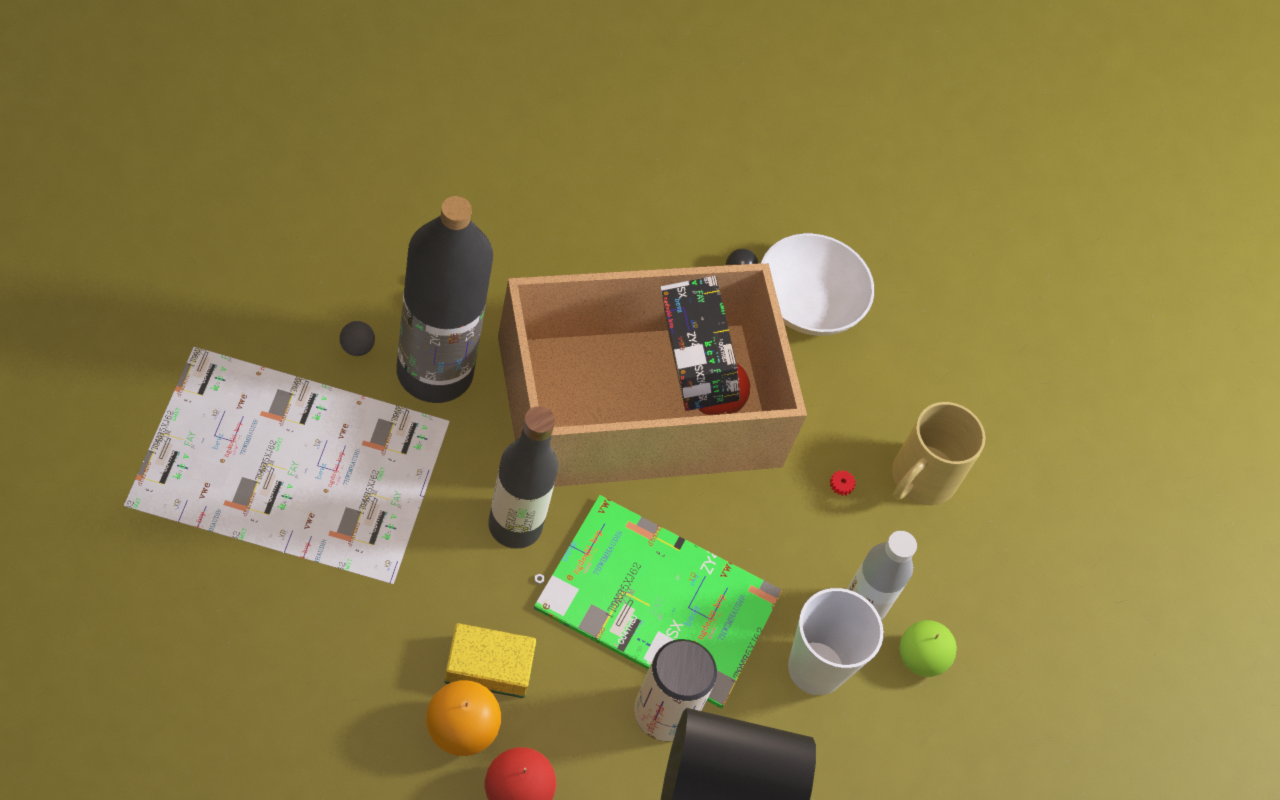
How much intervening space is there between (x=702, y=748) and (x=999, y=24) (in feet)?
5.321

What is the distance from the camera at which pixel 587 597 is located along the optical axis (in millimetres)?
2039

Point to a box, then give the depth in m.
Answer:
(701,343), 2.066 m

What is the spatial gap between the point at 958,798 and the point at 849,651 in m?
0.190

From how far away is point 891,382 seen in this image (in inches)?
88.73

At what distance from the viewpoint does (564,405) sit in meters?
2.162

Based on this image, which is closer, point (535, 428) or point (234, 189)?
point (535, 428)

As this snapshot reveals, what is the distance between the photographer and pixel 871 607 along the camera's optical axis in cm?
197.4

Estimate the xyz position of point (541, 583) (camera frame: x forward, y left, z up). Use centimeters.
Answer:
(204.7, 10.6, -19.7)

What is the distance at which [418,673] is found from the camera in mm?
1974

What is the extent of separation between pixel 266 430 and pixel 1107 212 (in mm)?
1104

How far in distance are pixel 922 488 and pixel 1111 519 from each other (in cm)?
23.8

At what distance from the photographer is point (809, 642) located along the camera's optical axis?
6.752 feet

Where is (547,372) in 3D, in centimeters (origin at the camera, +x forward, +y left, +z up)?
(218.1, 10.6, 3.2)

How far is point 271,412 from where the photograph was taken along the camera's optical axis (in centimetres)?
210.0

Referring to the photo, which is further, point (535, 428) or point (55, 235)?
point (55, 235)

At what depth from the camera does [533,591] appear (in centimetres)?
204.2
